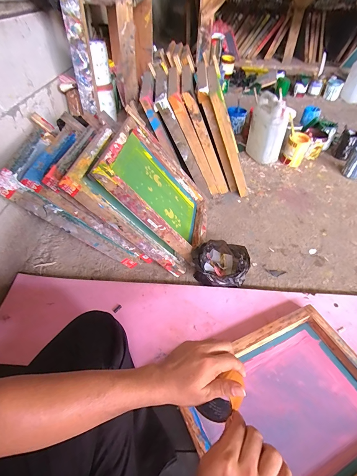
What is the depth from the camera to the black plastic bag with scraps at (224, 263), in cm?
85.3
